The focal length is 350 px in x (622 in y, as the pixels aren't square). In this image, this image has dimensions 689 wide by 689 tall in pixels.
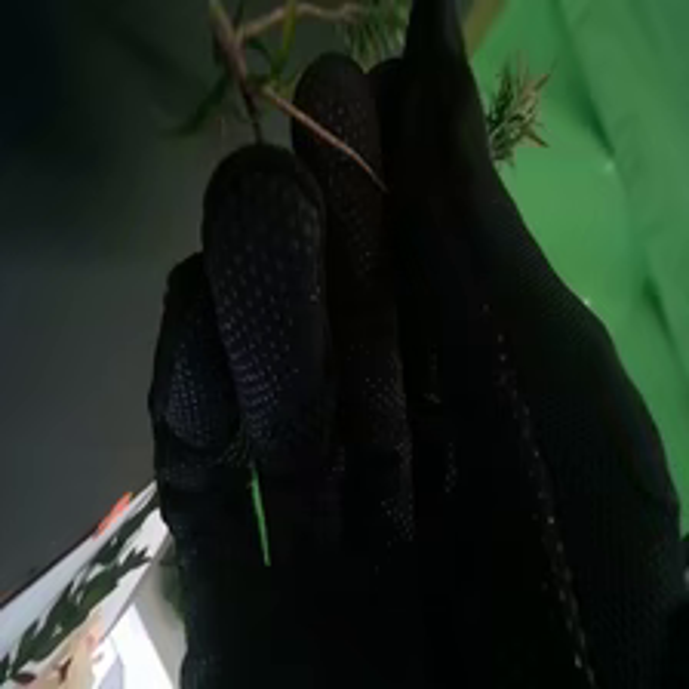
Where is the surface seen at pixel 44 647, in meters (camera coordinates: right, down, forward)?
(-0.222, 0.126, 0.253)

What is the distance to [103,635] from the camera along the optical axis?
0.380m

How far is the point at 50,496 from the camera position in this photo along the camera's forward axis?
16.7 centimetres

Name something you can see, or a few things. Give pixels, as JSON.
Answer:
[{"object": "leafy sprig", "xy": [229, 44]}]

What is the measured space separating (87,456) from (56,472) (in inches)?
0.60

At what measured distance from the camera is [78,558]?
0.231 metres

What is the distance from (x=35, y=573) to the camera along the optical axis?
0.627 ft

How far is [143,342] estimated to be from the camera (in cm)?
16.4

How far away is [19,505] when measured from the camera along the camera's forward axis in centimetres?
15.1

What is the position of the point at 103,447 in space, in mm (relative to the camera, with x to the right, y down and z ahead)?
(-130, 32, 183)

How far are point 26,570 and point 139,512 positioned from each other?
4.14 inches

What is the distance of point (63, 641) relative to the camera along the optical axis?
0.279 m

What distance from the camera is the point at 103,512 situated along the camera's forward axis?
223 mm

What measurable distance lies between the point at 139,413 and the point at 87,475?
30 millimetres
